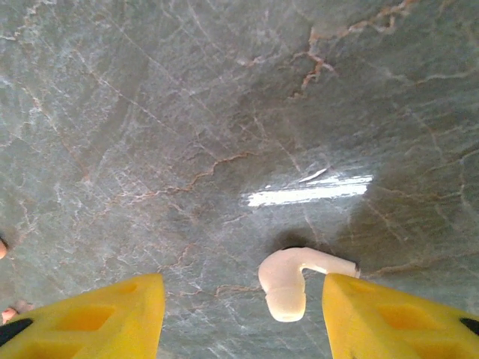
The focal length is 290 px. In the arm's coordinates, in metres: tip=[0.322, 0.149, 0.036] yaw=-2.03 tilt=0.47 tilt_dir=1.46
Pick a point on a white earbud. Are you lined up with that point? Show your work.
White earbud: pixel (280, 274)
Going straight down, the gripper lands at: (261, 253)
Error right in the picture: about 0.009 m
Error up in the picture: about 0.000 m
Picture right, in the arm's axes = (cos(yaw), sin(yaw)) = (cos(-2.03), sin(-2.03)) = (-0.443, -0.896)
Picture up, in the arm's axes = (-sin(yaw), cos(yaw)) = (0.896, -0.443)
Move = error right * picture right + error up * picture up = 0.009 * (-0.443, -0.896) + 0.000 * (0.896, -0.443) = (-0.004, -0.008) m
New position = tip + move = (0.322, 0.149) + (-0.004, -0.008) = (0.318, 0.141) m
Length of the move = sqrt((-0.004)^2 + (-0.008)^2) = 0.009 m
Lined up (within 0.02 m)? 0.009 < 0.02, so yes
